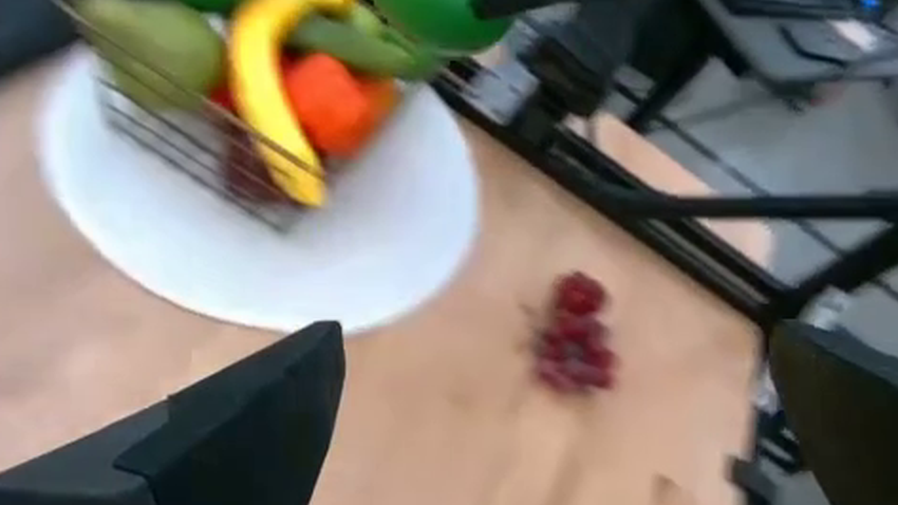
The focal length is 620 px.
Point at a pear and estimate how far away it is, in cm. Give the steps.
Position in the image: (156, 42)
Edges: (138, 105), (154, 0)
Size in pixels = sqrt((154 - 138)**2 + (105 - 0)**2) = 106 px
True size ~ 7.5 cm
Distance from the camera = focal length * true size / size in pixels = 620 * 7.5 / 106 = 43.9 cm
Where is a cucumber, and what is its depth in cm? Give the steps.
Position in the image: (384, 56)
Edges: (292, 34), (439, 63)
Size in pixels = sqrt((439 - 292)**2 + (63 - 34)**2) = 150 px
True size ~ 13.6 cm
Distance from the camera = focal length * true size / size in pixels = 620 * 13.6 / 150 = 56.2 cm
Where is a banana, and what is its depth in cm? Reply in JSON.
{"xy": [270, 14], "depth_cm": 47.2}
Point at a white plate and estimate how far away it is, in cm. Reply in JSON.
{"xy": [367, 255], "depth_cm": 53.5}
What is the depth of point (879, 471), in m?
0.080
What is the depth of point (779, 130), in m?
2.999
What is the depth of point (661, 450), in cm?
57.0
